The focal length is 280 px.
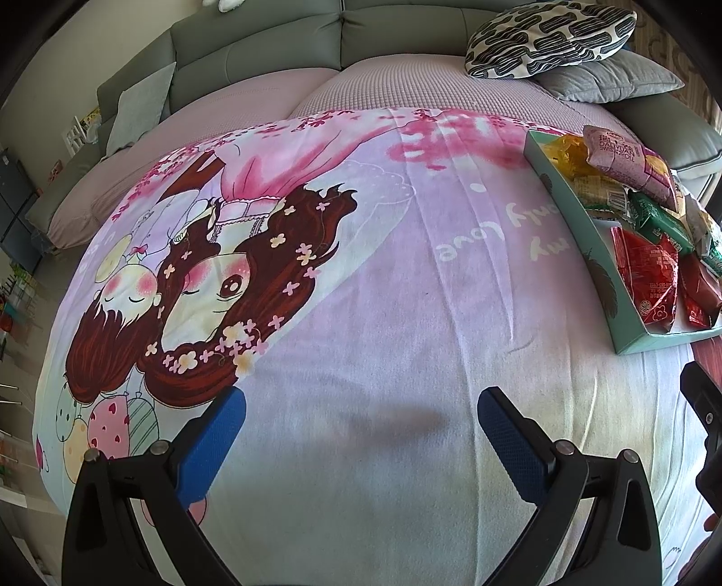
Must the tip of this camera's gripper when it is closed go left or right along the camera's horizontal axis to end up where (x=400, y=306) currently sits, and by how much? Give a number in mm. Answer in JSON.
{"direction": "right", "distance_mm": 23}

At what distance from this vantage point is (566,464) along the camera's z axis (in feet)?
0.169

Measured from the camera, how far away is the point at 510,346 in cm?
13.2

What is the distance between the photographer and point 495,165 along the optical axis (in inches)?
8.34

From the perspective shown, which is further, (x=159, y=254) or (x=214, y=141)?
(x=214, y=141)

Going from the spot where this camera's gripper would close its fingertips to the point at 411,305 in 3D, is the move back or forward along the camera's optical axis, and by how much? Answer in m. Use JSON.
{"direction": "forward", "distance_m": 0.022}

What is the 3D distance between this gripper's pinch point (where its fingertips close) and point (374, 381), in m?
0.009

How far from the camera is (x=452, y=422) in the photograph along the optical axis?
0.119 meters

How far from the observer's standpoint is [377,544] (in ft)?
0.309

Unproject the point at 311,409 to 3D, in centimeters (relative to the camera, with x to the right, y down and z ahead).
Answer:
(-2.5, 5.0, 13.2)

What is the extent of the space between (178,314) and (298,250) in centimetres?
10.5

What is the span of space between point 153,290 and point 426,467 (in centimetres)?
24.6

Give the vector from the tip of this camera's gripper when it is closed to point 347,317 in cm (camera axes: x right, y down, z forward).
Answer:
(-0.7, -3.1, 2.5)

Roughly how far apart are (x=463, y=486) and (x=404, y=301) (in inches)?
4.07

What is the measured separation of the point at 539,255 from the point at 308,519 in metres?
0.208

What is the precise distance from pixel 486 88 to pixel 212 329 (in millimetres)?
515

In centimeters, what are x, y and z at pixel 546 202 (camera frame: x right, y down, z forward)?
(15.7, -9.1, 18.2)

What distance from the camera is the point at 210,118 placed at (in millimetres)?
473

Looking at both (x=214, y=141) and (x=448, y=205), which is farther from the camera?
(x=214, y=141)

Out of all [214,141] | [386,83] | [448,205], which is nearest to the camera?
[448,205]

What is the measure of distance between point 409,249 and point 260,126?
1.134ft

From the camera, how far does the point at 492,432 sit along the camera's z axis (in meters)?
0.093

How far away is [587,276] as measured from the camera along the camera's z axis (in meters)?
0.144

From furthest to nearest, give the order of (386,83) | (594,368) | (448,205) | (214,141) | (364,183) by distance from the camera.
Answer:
(386,83) → (214,141) → (364,183) → (448,205) → (594,368)

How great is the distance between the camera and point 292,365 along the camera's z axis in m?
0.146

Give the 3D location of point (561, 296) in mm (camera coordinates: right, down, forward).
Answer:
(126, -9, 140)

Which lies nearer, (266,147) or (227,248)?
(227,248)
